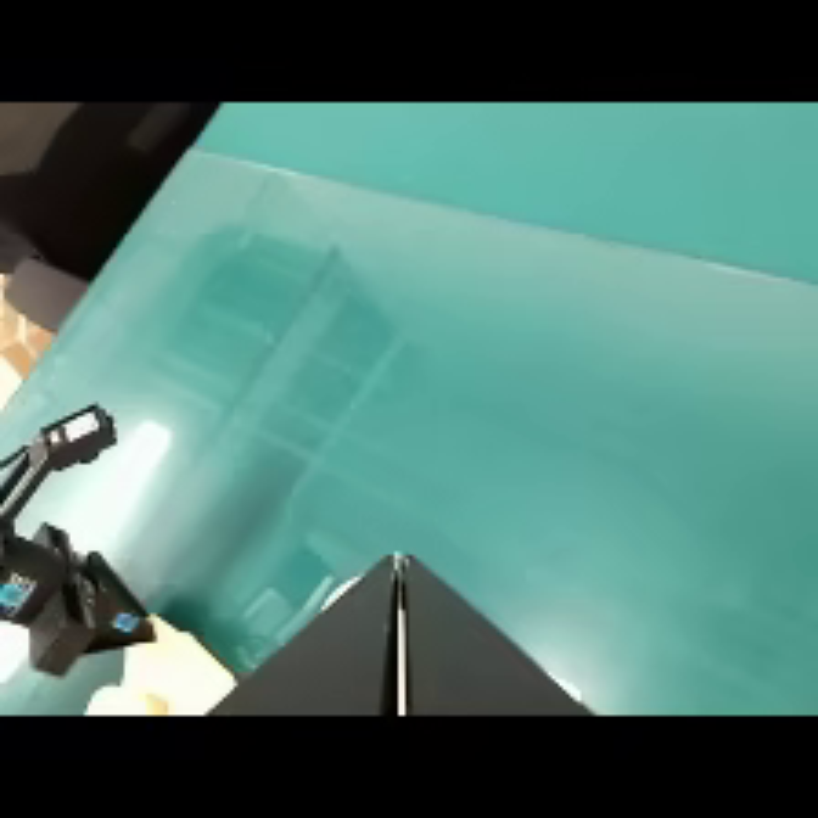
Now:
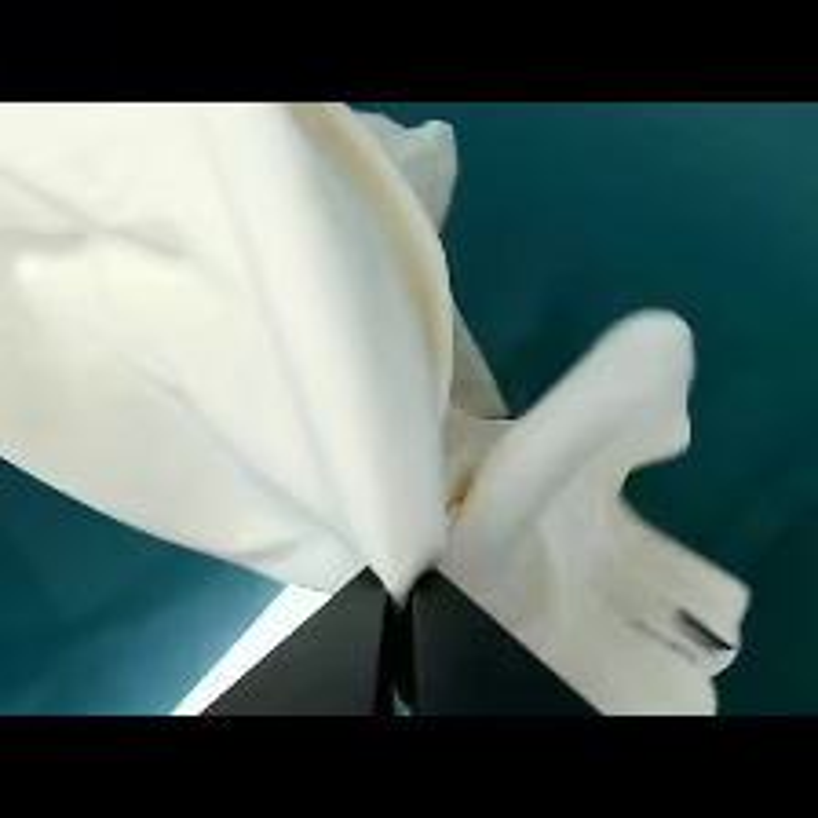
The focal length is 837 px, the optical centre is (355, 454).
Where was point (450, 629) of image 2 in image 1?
on the gripper
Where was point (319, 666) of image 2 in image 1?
on the gripper
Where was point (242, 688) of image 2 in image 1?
on the gripper
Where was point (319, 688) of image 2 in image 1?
on the gripper
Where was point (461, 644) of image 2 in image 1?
on the gripper
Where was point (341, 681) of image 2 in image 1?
on the gripper
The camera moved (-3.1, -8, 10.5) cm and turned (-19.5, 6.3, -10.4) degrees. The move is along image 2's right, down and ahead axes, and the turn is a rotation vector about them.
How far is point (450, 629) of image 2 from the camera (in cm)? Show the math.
Same point in image 1: it moves with the camera, so can't triangulate
Estimated depth ≈ 13.1 cm
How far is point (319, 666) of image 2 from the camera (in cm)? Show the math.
Same point in image 1: it moves with the camera, so can't triangulate
Estimated depth ≈ 11.6 cm
